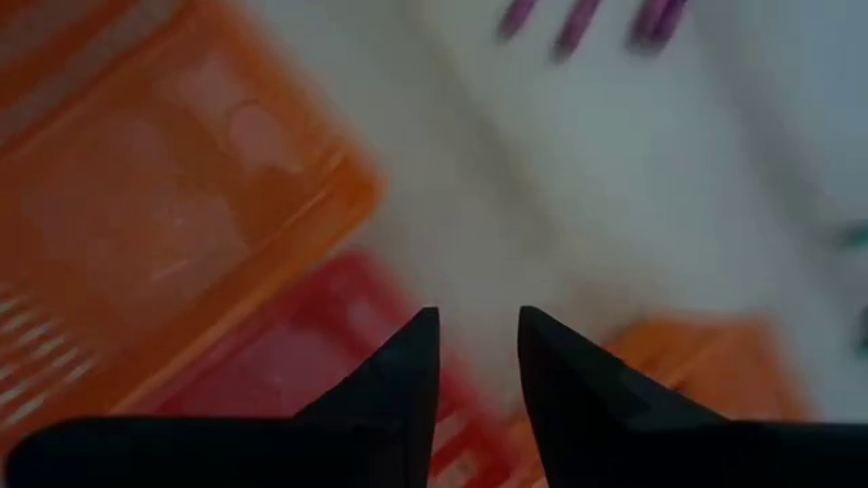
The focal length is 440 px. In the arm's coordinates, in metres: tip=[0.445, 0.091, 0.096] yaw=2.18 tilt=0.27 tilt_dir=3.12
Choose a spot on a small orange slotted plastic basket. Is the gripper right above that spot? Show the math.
Small orange slotted plastic basket: at (187, 183)
Going straight down, the gripper lands at: (427, 255)
Offset right in the image ≈ -0.100 m
Offset up in the image ≈ 0.033 m
Image right, in the arm's axes = (cos(yaw), sin(yaw)) = (cos(2.18), sin(2.18)) = (-0.572, 0.820)
Image up, in the arm's axes = (-sin(yaw), cos(yaw)) = (-0.820, -0.572)
Move = offset right × image right + offset up × image up = -0.100 × (-0.572, 0.820) + 0.033 × (-0.820, -0.572) = (0.030, -0.101) m
Goal = tip + move = (0.445, 0.091) + (0.030, -0.101) = (0.475, -0.010) m
Distance to move = √(0.030² + (-0.101)²) = 0.105 m
Lined up (within 0.02 m)? 0.105 ≥ 0.02, so no
